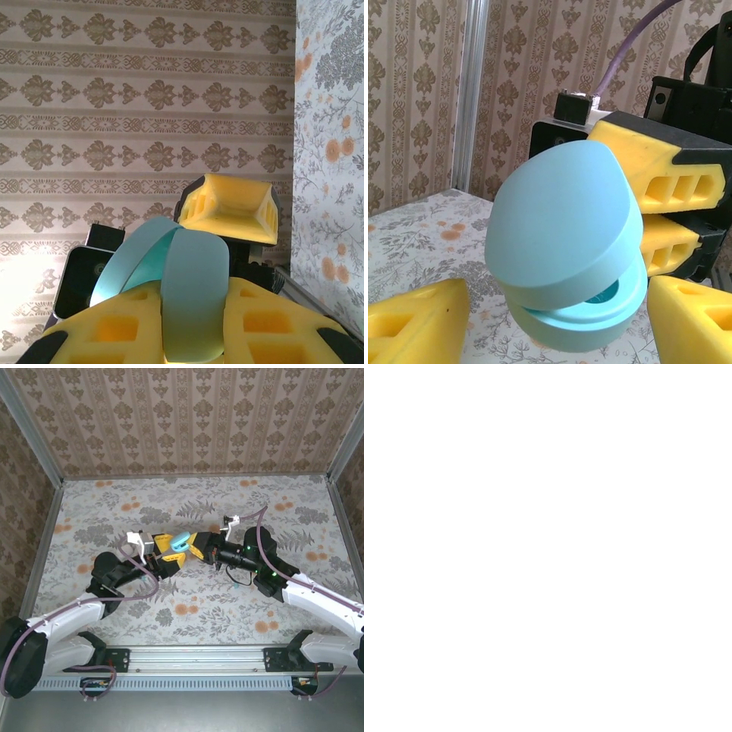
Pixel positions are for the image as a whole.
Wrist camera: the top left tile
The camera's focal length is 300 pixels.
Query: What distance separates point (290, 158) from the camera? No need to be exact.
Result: Relative to the camera, point (290, 158) sits at a depth of 72 cm.
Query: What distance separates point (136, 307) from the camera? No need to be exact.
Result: Relative to the camera, point (136, 307) sits at a depth of 7 cm.
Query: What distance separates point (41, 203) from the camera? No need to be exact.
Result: Relative to the camera, point (41, 203) sits at a depth of 67 cm.
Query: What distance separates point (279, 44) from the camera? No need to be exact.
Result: Relative to the camera, point (279, 44) sits at a depth of 70 cm.
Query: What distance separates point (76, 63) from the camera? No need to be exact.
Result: Relative to the camera, point (76, 63) sits at a depth of 66 cm.
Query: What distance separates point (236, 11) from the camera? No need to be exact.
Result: Relative to the camera, point (236, 11) sits at a depth of 69 cm.
